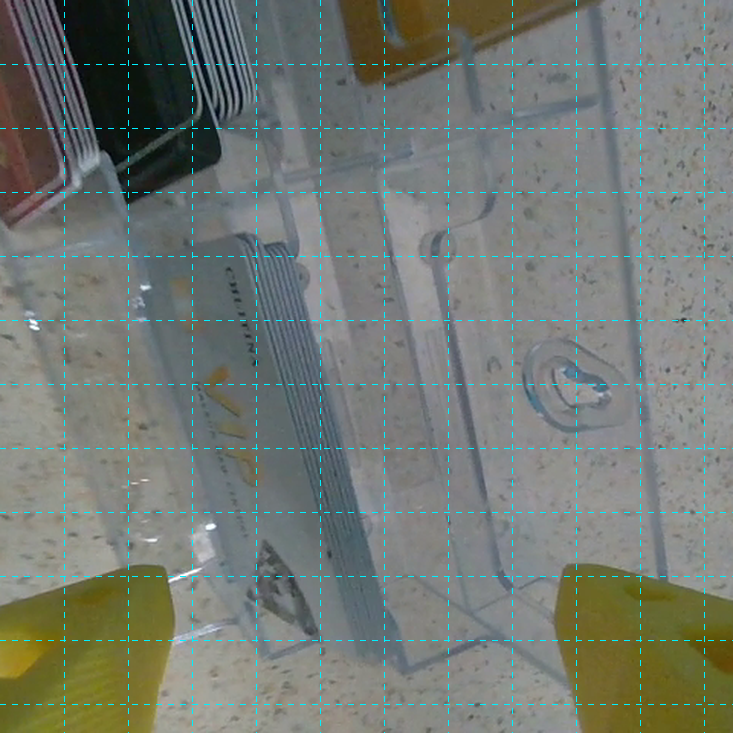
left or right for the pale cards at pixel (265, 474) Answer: left
